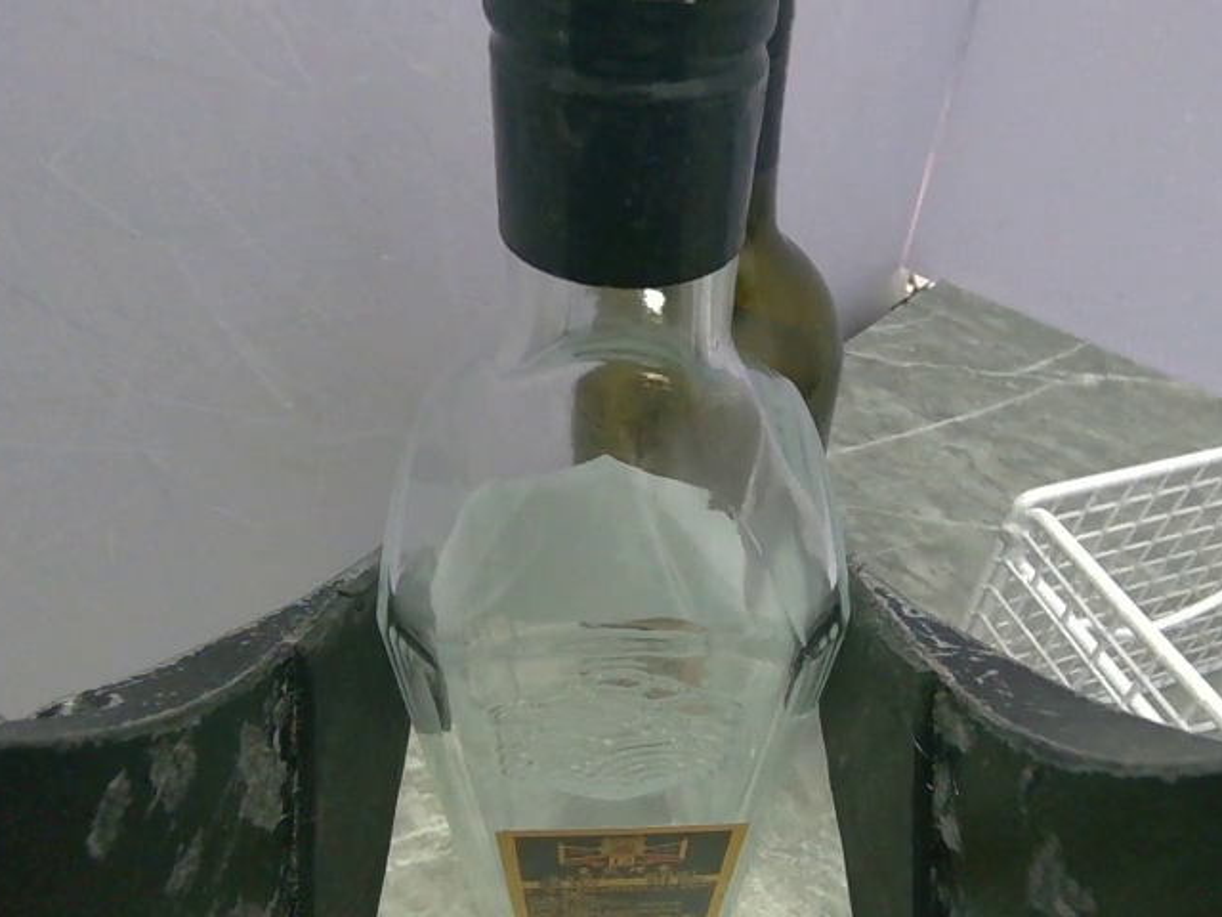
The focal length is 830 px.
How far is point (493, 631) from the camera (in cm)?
10.9
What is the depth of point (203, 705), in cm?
7.4
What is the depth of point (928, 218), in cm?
62.3
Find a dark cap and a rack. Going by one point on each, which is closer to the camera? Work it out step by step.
Dark cap: pixel (625, 75), depth ≈ 7.6 cm
Rack: pixel (1182, 564), depth ≈ 40.9 cm
Compare the depths: 7.6 < 40.9
Closer: dark cap
